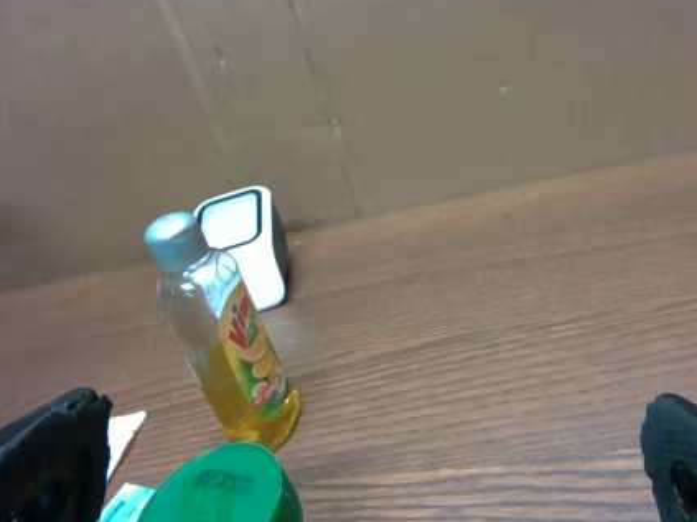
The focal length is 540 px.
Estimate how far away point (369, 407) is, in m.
0.364
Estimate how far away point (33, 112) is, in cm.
65.3
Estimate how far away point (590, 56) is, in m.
0.545
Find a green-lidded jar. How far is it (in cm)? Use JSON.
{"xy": [231, 488], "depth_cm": 22.6}
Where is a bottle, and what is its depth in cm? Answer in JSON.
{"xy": [213, 318], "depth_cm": 31.5}
